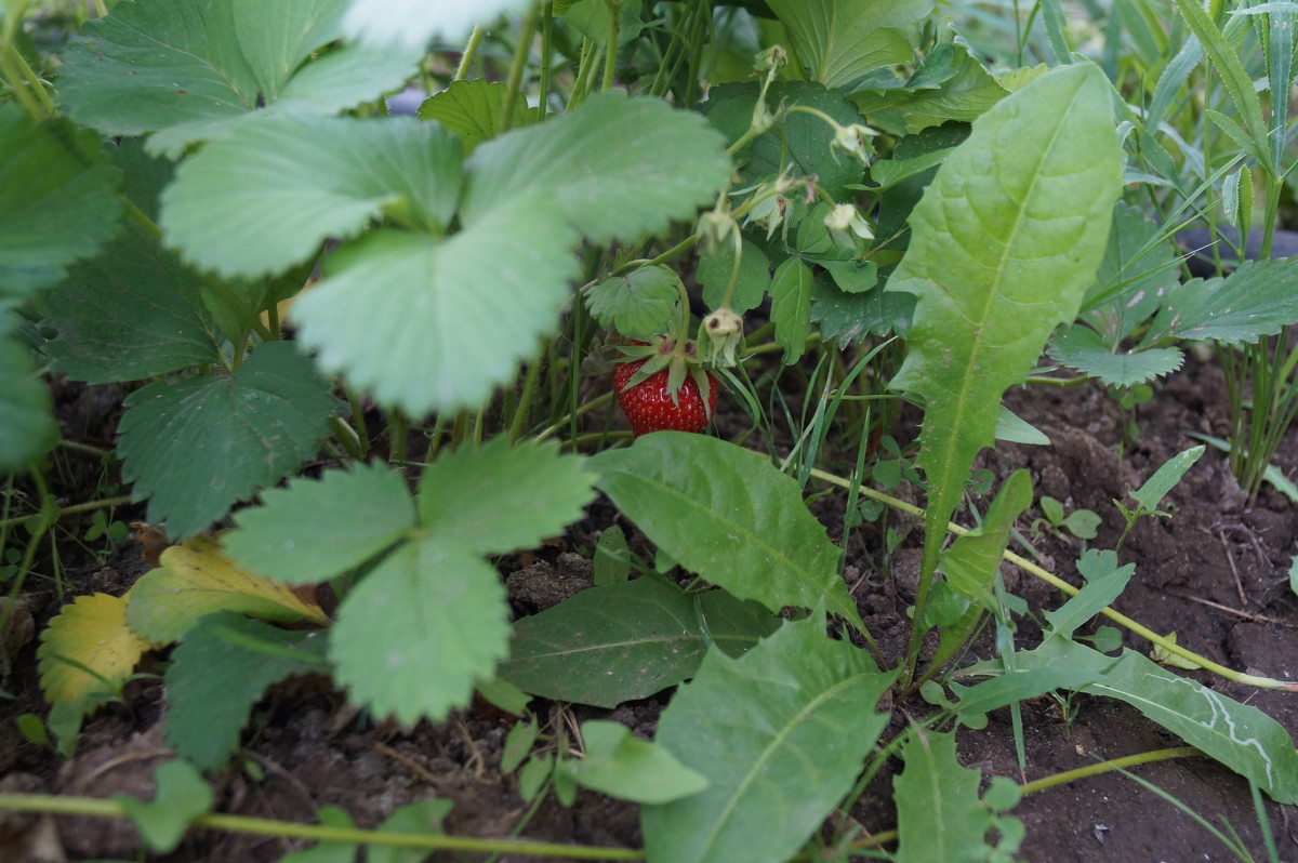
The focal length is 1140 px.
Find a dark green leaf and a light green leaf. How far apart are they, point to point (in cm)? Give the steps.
Dark green leaf: pixel (222, 436), depth ≈ 26.8 cm
Light green leaf: pixel (1001, 262), depth ≈ 28.9 cm
Difference in the image plane ≈ 19.4 cm
Depth difference = 28.9 − 26.8 = 2.1 cm
Straight-line distance = √(difference in the image plane² + depth difference²) = √(19.4² + 2.1²) = 19.5 cm
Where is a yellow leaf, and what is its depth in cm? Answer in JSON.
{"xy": [207, 593], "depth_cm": 26.6}
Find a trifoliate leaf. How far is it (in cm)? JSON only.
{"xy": [306, 187], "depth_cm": 22.5}
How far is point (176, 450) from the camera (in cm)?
26.8
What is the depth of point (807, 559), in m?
0.296
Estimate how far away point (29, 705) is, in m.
0.268
